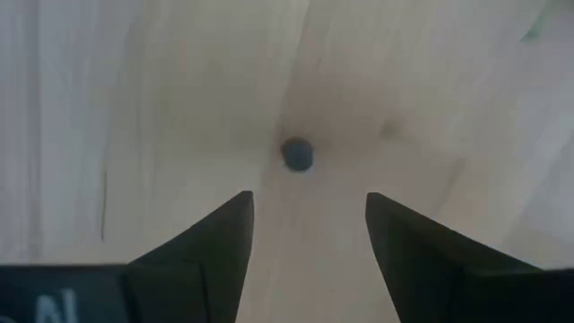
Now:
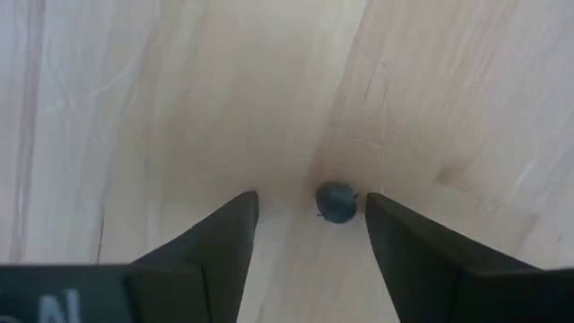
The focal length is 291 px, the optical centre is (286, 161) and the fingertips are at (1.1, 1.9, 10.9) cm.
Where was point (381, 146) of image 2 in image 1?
[332, 105]
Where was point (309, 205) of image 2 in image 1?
[276, 157]
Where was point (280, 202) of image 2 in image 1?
[252, 154]
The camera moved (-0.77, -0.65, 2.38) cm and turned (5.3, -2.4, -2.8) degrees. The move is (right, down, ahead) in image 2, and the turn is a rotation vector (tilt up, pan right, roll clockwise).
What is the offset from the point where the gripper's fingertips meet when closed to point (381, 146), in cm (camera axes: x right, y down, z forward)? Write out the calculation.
Same point in image 1: (332, 105)
Lens distortion: small
With the camera's turn undone = (332, 105) rotated by (-5.3, 2.4, 2.8) degrees = (346, 135)
Parallax in x = 346 - 381 = -35 px
Pixels from centre = 346 - 286 = 60 px
Depth = (focal length · move right - pixels from centre · move ahead) / parallax = (291 · (-0.77) - 60 · 2.38) / (-35) = (-224.07 - 142.8) / (-35) = -366.87 / (-35) = 10.5 cm
Right of the camera = (x - centre x) · depth / focal length = (381 - 286) · 10.5 / 291 = 3.4 cm
Down from the camera = (y - centre y) · depth / focal length = (146 - 161) · 10.5 / 291 = -0.5 cm
From the fingertips = (right, down, depth) - fingertips = (3.4, -0.5, 10.5) - (1.1, 1.9, 10.9) = (2.3, -2.4, -0.4) cm
Between the fingers? no
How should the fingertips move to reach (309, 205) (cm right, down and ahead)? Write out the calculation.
Same point in image 1: (276, 157)
Lens distortion: small
With the camera's turn undone = (276, 157) rotated by (-5.3, 2.4, 2.8) degrees = (288, 184)
Parallax in x = 288 - 309 = -21 px
Pixels from centre = 288 - 286 = 2 px
Depth = (focal length · move right - pixels from centre · move ahead) / parallax = (291 · (-0.77) - 2 · 2.38) / (-21) = (-224.07 - 4.76) / (-21) = -228.83 / (-21) = 10.9 cm
Right of the camera = (x - centre x) · depth / focal length = (309 - 286) · 10.9 / 291 = 0.9 cm
Down from the camera = (y - centre y) · depth / focal length = (205 - 161) · 10.9 / 291 = 1.6 cm
From the fingertips = (right, down, depth) - fingertips = (0.9, 1.6, 10.9) - (1.1, 1.9, 10.9) = (-0.2, -0.3, 0.0) cm
Between the fingers? yes
